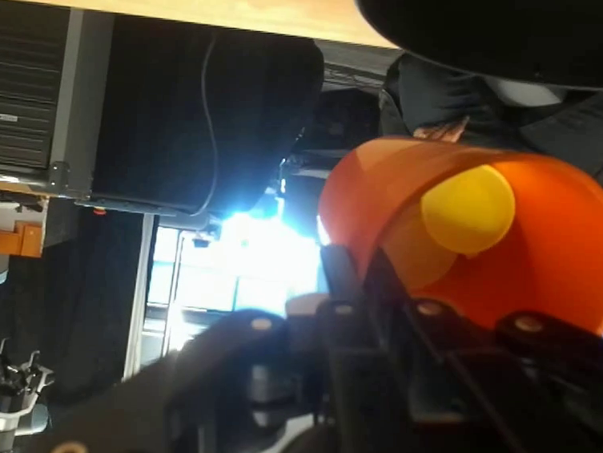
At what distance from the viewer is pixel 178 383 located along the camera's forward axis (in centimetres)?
10.0

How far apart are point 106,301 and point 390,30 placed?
238.5 centimetres

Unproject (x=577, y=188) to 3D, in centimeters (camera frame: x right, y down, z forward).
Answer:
(7.8, -1.1, 17.6)

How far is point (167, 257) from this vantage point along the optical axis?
4.74 meters

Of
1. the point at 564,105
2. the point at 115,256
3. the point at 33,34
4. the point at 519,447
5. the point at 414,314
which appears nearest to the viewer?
the point at 519,447

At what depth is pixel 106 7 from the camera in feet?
1.29

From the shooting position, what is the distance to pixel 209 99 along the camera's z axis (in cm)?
168.5

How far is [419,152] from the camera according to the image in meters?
0.18

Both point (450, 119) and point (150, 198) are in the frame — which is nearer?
point (450, 119)

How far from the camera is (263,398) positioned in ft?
0.40

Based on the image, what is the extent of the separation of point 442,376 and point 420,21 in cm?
15.2

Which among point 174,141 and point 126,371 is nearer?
point 174,141

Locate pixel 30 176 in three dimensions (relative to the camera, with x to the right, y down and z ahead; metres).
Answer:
(-0.618, -0.113, 1.283)

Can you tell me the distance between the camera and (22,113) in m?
1.26

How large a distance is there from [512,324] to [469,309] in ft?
0.28

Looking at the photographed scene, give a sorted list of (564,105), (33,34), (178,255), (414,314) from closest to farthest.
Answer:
(414,314) < (33,34) < (564,105) < (178,255)

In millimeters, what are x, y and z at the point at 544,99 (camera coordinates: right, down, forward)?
(548, -291, 1397)

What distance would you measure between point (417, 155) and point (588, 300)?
0.07 meters

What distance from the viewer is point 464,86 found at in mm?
1374

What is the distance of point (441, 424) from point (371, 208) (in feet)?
0.25

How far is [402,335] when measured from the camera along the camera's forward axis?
0.13 metres

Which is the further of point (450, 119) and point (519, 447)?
point (450, 119)

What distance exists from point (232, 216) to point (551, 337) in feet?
5.65
